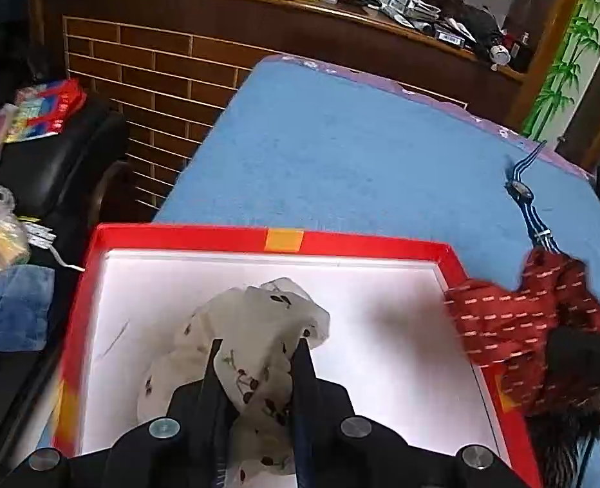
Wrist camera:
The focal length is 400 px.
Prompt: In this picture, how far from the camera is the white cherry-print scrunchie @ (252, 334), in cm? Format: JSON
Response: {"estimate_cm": 11.4}

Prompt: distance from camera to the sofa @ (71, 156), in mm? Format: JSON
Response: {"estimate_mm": 715}

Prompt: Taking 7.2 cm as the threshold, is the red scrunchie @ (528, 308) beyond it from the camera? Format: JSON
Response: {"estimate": true}

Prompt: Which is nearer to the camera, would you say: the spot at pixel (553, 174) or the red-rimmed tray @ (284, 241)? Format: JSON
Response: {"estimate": "red-rimmed tray @ (284, 241)"}

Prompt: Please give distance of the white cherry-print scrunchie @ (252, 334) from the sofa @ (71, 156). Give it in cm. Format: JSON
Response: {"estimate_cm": 78.7}

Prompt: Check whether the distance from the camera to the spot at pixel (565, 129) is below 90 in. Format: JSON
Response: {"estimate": true}

